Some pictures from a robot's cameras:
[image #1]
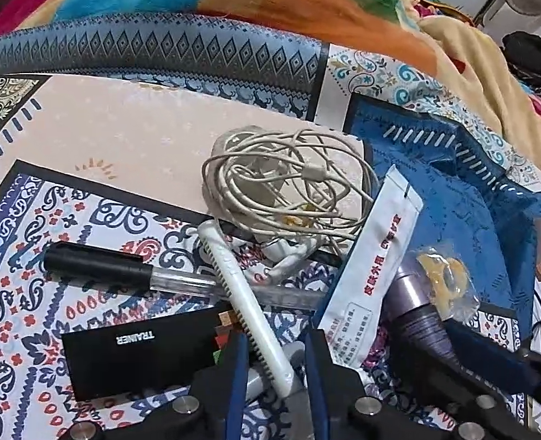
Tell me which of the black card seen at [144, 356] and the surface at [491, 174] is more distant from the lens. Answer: The surface at [491, 174]
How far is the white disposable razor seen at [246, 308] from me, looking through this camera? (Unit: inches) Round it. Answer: Approx. 5 inches
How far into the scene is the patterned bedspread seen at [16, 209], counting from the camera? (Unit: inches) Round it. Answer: Approx. 5 inches
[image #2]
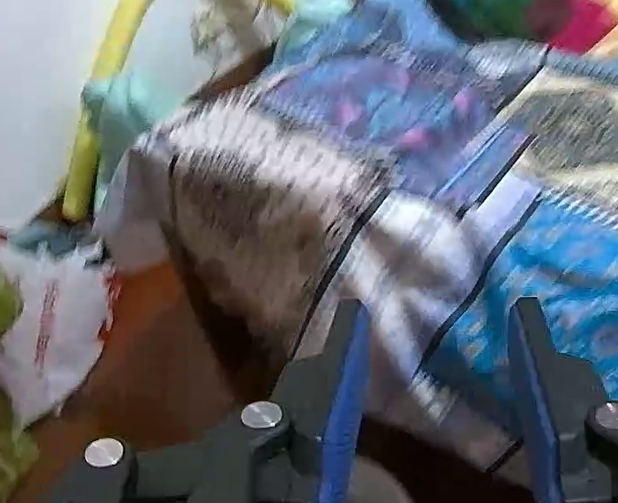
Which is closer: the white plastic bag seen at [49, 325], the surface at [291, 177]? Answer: The surface at [291, 177]
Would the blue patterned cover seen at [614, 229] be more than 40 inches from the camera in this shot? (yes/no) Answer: No
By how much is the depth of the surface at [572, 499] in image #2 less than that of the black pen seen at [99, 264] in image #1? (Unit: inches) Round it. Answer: 2 inches
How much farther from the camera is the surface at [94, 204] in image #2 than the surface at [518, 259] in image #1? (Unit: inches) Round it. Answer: 35 inches
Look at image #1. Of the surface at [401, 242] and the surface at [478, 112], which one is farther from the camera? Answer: The surface at [478, 112]
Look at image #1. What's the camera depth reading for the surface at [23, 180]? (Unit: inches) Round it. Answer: Approx. 5 inches
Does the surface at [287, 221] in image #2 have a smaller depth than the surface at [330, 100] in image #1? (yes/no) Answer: No
